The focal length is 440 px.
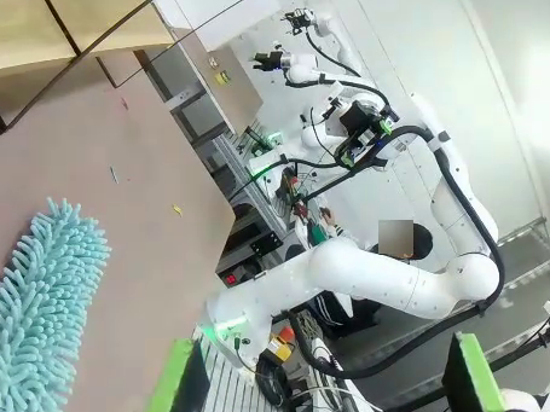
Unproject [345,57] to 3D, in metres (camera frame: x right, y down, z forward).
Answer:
(0.428, -0.945, 2.651)

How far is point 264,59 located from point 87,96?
1486 millimetres

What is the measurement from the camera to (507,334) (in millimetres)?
3025

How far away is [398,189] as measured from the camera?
381.6 cm

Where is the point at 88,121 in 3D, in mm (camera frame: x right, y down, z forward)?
(-333, -152, 728)

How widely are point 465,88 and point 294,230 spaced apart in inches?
87.62

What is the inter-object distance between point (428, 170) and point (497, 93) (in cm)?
93.2

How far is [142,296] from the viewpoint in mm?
640

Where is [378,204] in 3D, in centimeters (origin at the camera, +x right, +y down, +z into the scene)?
(93.3, -1.5, 387.9)

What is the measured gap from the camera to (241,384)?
1.017m

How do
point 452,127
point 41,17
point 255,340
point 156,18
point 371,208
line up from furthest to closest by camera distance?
point 371,208
point 452,127
point 255,340
point 156,18
point 41,17

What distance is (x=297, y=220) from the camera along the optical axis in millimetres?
2297

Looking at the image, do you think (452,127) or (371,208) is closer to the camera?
(452,127)

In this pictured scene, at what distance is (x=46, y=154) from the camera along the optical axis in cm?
58.2

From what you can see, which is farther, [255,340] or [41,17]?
[255,340]

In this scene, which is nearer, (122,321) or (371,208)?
(122,321)

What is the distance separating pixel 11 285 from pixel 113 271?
20.4 centimetres

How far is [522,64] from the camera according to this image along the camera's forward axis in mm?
2807

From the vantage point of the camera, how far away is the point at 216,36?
7.260ft

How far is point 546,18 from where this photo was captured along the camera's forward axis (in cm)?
216.2

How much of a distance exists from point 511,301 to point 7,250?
12.211 ft

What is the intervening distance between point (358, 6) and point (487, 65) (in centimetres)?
119.8

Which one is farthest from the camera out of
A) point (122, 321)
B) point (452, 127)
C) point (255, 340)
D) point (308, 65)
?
point (452, 127)
